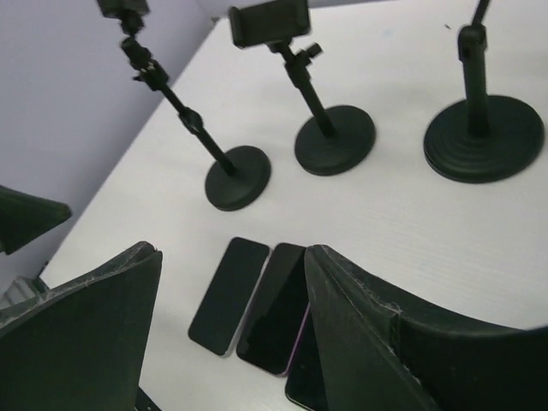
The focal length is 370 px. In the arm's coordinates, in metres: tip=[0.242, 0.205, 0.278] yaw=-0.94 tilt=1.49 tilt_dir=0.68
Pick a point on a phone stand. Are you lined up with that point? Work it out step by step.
Phone stand: pixel (335, 139)
Going straight down, the gripper lands at: (384, 367)
Offset right in the picture ≈ 0.000 m
Offset up in the picture ≈ 0.280 m
Picture right, in the arm's axes = (cos(yaw), sin(yaw)) = (cos(-0.94), sin(-0.94)) = (0.590, -0.808)
Picture up, in the arm's axes = (-sin(yaw), cos(yaw)) = (0.808, 0.590)
Move = offset right · picture right + offset up · picture up = 0.000 · (0.590, -0.808) + 0.280 · (0.808, 0.590) = (0.226, 0.165) m
New position = tip + move = (0.242, 0.205) + (0.226, 0.165) = (0.468, 0.370) m
Distance to move = √(0.226² + 0.165²) = 0.280 m
Lined up (within 0.02 m)? 0.280 ≥ 0.02, so no
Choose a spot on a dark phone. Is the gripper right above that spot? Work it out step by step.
Dark phone: pixel (305, 387)
Going straight down, the gripper lands at: (384, 367)
Offset right in the picture ≈ -0.079 m
Offset up in the picture ≈ -0.013 m
Picture right, in the arm's axes = (cos(yaw), sin(yaw)) = (cos(-0.94), sin(-0.94)) = (0.590, -0.808)
Picture up, in the arm's axes = (-sin(yaw), cos(yaw)) = (0.808, 0.590)
Move = offset right · picture right + offset up · picture up = -0.079 · (0.590, -0.808) + (-0.013) · (0.808, 0.590) = (-0.057, 0.056) m
New position = tip + move = (0.242, 0.205) + (-0.057, 0.056) = (0.185, 0.261) m
Distance to move = √((-0.057)² + 0.056²) = 0.080 m
Lined up (within 0.02 m)? 0.080 ≥ 0.02, so no
